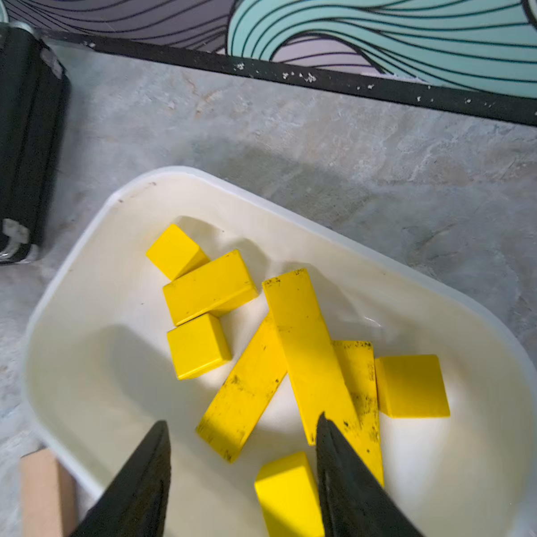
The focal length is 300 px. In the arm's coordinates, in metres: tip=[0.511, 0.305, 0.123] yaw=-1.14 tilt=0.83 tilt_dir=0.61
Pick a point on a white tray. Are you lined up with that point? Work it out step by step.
White tray: at (466, 465)
Going straight down, the gripper lands at: (266, 411)
Offset right in the image ≈ 0.097 m
Offset up in the image ≈ -0.019 m
Image right, in the arm's axes = (cos(yaw), sin(yaw)) = (cos(-1.14), sin(-1.14)) = (0.418, -0.909)
Image up, in the arm's axes = (-sin(yaw), cos(yaw)) = (0.909, 0.418)
Move = offset right × image right + offset up × image up = 0.097 × (0.418, -0.909) + (-0.019) × (0.909, 0.418) = (0.023, -0.096) m
Goal = tip + move = (0.511, 0.305) + (0.023, -0.096) = (0.534, 0.209) m
Length of the move = √(0.023² + (-0.096)²) = 0.099 m
Lined up (within 0.02 m)? 0.099 ≥ 0.02, so no
